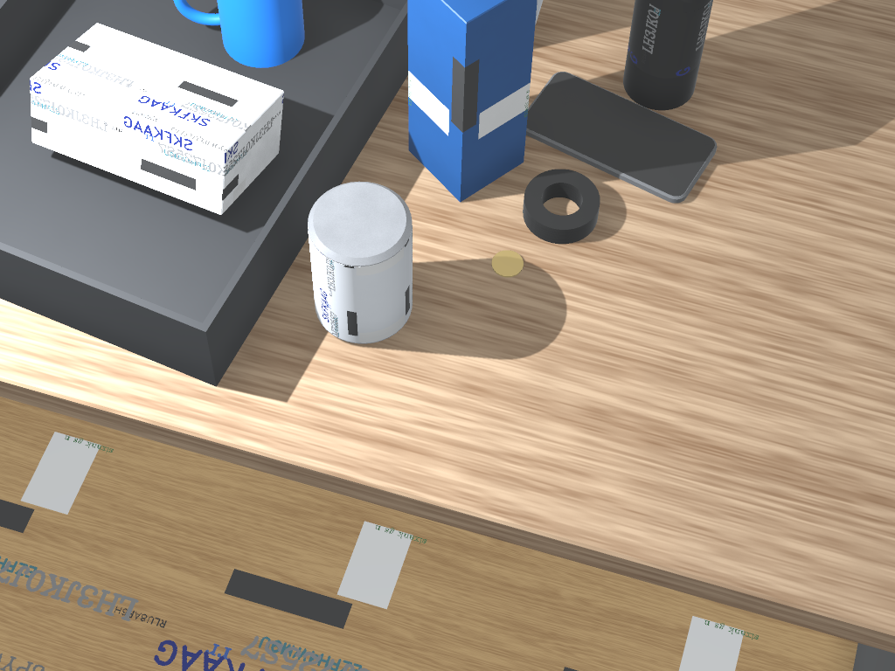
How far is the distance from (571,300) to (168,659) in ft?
2.579

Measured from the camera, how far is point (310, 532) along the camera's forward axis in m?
1.949

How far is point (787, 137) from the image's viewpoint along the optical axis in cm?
139.4

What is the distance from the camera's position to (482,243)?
1332 millimetres

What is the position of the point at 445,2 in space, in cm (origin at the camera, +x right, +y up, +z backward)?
(-0.2, 23.2, -119.0)

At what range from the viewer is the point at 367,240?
1.197 m

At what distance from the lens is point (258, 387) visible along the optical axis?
1.259 m

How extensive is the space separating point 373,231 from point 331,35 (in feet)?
1.000

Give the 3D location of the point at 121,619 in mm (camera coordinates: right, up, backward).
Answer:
(-361, -315, -1889)

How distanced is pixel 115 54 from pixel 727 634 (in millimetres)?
965

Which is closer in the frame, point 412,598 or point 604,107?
point 604,107

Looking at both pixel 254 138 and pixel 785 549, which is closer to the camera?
pixel 785 549

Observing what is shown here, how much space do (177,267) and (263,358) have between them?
10.6 cm

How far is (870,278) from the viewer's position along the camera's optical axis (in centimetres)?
132.0

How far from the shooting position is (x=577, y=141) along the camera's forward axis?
4.519 feet

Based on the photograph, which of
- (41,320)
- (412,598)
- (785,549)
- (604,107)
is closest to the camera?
(785,549)

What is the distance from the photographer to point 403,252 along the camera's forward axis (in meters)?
1.206

